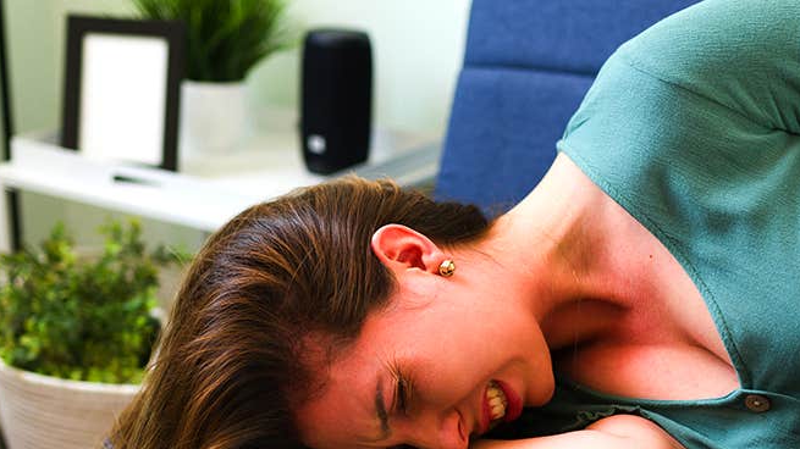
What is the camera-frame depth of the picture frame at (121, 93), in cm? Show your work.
Opposite edges: (120, 17), (121, 162)
Actual size across the line of sight: about 22.9 cm
Size in the image = sqrt((121 - 120)^2 + (162 - 17)^2) = 145 px
Focal length: about 1180 px
Depth = focal length * actual size / size in the image = 1180 * 22.9 / 145 = 186.4 cm
